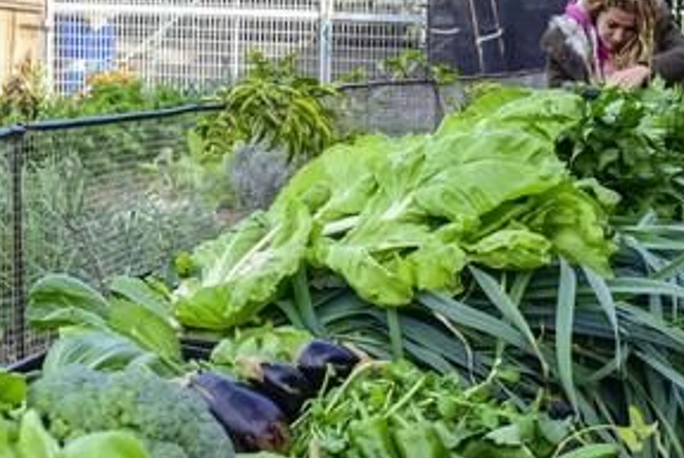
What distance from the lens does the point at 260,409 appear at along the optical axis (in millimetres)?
1933

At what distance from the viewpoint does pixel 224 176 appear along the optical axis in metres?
4.51

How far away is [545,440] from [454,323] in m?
0.43

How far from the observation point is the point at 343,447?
187cm

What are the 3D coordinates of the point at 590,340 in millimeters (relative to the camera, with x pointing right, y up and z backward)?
(428, -193, -2461)

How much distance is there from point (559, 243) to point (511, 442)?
0.72m

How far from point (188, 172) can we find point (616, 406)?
2374 mm

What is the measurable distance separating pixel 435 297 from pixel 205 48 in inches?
467

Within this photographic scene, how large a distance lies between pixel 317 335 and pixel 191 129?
7.74 feet

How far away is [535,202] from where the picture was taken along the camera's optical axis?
2.62m

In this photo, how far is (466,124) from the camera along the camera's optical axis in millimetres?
3303

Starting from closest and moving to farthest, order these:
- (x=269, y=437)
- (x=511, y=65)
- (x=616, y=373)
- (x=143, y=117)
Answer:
1. (x=269, y=437)
2. (x=616, y=373)
3. (x=143, y=117)
4. (x=511, y=65)

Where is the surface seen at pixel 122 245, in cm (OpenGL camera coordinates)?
(-68, -5, -438)

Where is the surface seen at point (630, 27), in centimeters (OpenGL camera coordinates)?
(121, 85, -604)

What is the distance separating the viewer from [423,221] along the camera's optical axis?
2542mm

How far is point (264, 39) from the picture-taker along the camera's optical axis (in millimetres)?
13683

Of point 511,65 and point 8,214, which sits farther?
point 511,65

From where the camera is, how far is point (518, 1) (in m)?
12.8

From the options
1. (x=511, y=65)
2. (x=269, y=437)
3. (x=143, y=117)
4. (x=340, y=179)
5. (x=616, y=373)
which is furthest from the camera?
(x=511, y=65)

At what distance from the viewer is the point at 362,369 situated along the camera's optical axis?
2.12 m

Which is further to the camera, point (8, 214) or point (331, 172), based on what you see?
point (8, 214)

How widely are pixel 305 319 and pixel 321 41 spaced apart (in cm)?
1104
